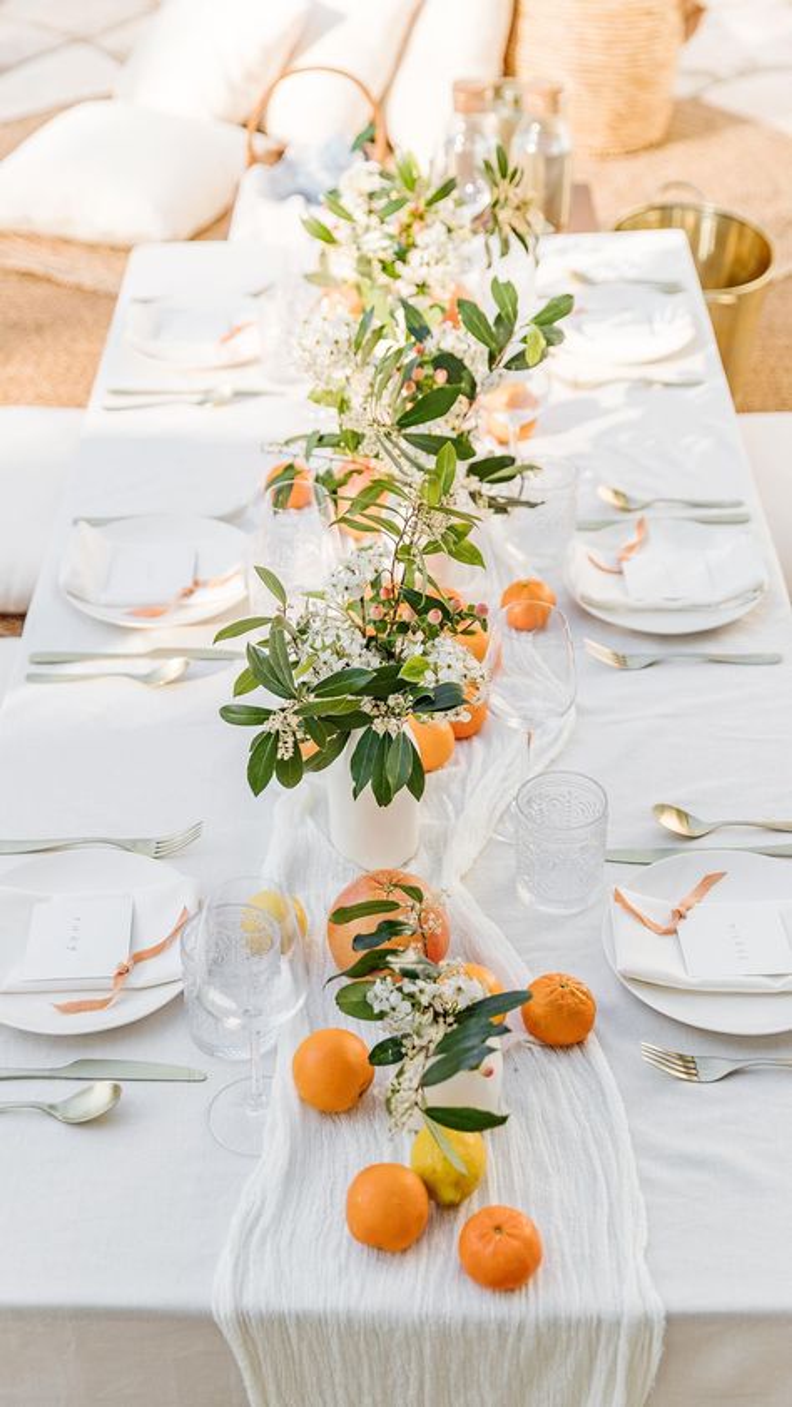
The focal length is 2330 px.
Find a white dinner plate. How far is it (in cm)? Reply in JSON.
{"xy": [174, 532], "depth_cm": 260.8}
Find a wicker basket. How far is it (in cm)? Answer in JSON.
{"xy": [278, 147], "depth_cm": 397.3}
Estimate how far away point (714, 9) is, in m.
5.036
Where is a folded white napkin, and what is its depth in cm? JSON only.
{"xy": [669, 567], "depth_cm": 252.0}
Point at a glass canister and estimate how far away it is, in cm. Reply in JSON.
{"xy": [540, 142], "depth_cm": 325.0}
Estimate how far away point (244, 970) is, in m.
1.972
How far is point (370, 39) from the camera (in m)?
4.065
